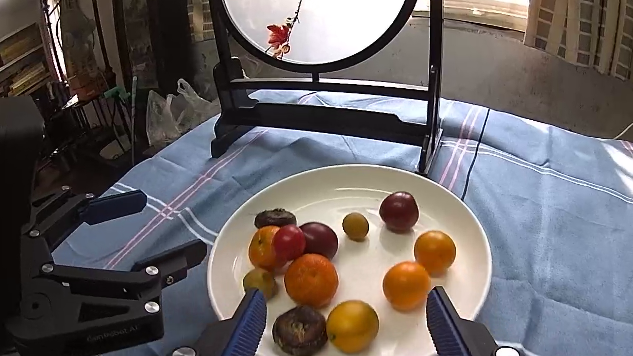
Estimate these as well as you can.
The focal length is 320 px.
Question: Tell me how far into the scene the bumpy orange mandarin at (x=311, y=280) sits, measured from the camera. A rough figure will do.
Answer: ~0.24 meters.

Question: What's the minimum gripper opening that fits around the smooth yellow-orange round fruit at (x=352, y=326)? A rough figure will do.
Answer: ~0.04 meters.

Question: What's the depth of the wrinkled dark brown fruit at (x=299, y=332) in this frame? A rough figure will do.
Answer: ~0.22 meters.

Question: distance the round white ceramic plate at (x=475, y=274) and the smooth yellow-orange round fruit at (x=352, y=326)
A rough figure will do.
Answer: ~0.12 meters.

